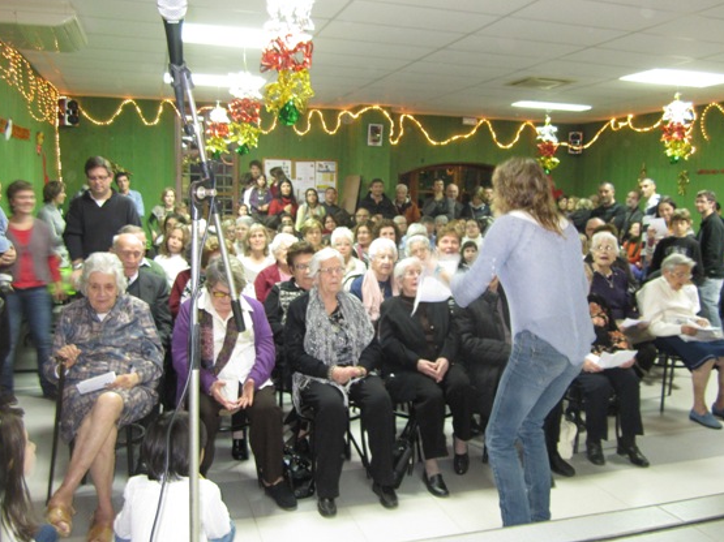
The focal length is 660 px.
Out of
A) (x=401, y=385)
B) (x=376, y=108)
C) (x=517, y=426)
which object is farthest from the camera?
(x=376, y=108)

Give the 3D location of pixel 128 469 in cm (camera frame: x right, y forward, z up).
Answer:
(-104, 294, -88)

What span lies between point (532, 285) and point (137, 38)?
185 inches

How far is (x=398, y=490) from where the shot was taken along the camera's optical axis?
10.0 feet

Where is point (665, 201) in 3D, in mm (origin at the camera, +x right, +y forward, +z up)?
(3072, 6629, 705)

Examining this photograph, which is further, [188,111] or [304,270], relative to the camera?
[304,270]

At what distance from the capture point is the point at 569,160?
11608 millimetres

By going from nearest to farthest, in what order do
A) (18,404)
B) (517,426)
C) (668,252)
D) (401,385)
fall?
(517,426) → (401,385) → (18,404) → (668,252)

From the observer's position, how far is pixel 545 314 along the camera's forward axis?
2083 millimetres

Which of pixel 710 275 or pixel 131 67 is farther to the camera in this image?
pixel 131 67

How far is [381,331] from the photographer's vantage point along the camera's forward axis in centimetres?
330

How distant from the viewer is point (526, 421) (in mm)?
2247

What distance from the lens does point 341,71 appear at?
6929mm

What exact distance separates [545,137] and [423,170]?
2156 mm

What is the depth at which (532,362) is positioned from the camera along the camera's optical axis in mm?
2119

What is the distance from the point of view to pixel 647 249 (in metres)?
6.82

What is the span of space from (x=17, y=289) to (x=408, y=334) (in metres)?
2.43

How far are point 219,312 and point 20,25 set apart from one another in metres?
2.93

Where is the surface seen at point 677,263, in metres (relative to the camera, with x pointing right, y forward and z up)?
(1.98, 4.11, 0.04)

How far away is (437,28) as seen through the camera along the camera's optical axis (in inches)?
200

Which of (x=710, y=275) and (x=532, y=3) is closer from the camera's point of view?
(x=532, y=3)

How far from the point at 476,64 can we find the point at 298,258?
3754 mm

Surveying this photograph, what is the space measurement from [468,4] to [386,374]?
2652mm
